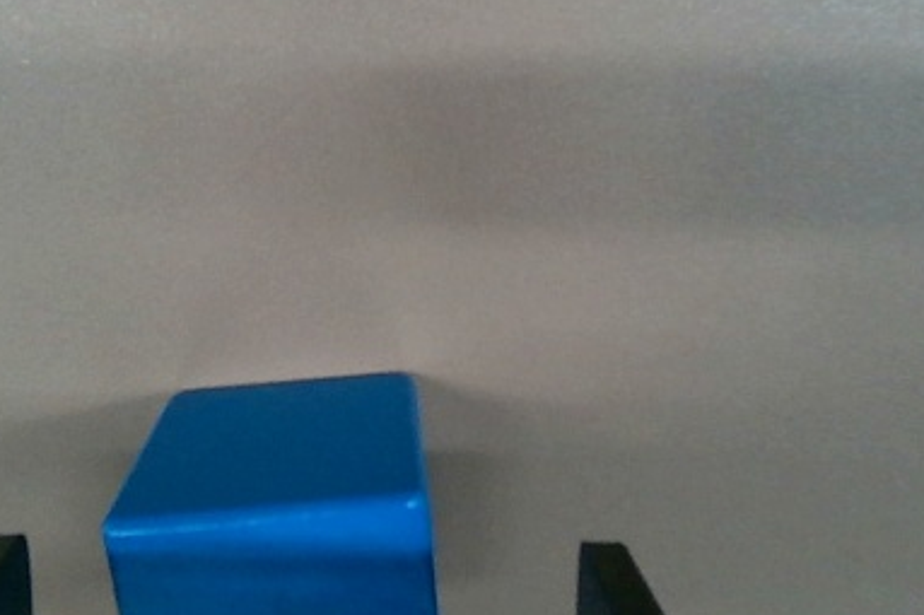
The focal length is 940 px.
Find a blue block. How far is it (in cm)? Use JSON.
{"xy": [268, 529], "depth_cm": 13.6}
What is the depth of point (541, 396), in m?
0.184
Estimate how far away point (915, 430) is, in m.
0.187
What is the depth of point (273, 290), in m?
0.179
